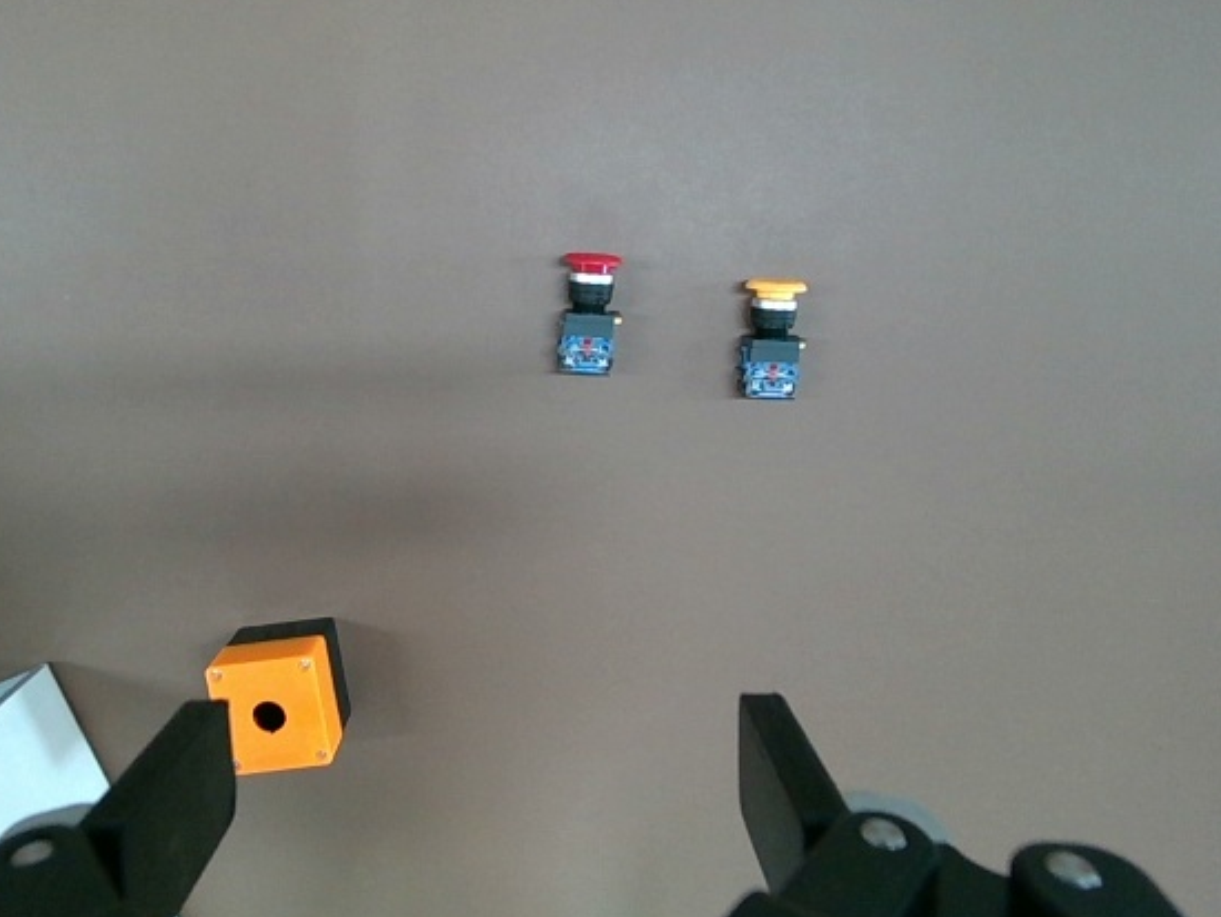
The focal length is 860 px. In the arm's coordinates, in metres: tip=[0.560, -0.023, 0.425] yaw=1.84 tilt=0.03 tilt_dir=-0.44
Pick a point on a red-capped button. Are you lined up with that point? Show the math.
Red-capped button: at (598, 263)
Where the gripper would land: (533, 399)
Offset right in the image: about 0.042 m
Offset up in the image: about 0.090 m
Image right, in the arm's axes = (cos(yaw), sin(yaw)) = (cos(1.84), sin(1.84)) = (-0.266, 0.964)
Image up, in the arm's axes = (-sin(yaw), cos(yaw)) = (-0.964, -0.266)
Move = offset right * image right + offset up * image up = 0.042 * (-0.266, 0.964) + 0.090 * (-0.964, -0.266) = (-0.098, 0.017) m
New position = tip + move = (0.560, -0.023) + (-0.098, 0.017) = (0.462, -0.006) m
Length of the move = sqrt((-0.098)^2 + 0.017^2) = 0.099 m
Lined up (within 0.02 m)? 0.099 >= 0.02, so no
